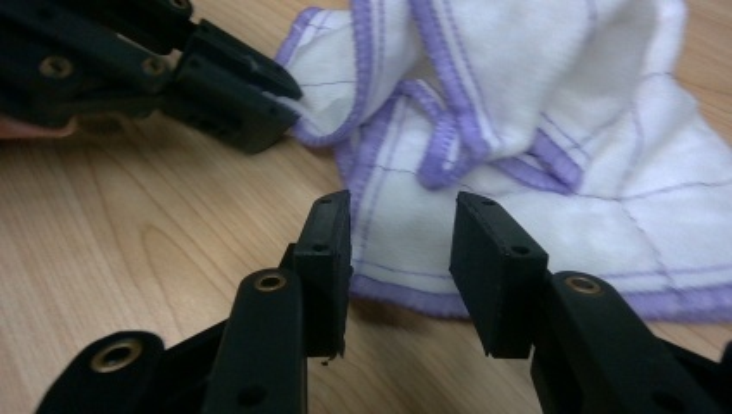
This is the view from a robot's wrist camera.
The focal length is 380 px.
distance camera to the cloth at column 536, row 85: 111 mm
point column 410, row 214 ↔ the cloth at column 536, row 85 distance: 54 mm
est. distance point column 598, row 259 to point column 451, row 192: 46 mm
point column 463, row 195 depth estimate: 92 mm
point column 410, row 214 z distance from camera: 116 mm
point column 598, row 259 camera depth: 107 mm
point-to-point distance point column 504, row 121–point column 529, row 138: 9 mm
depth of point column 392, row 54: 116 mm
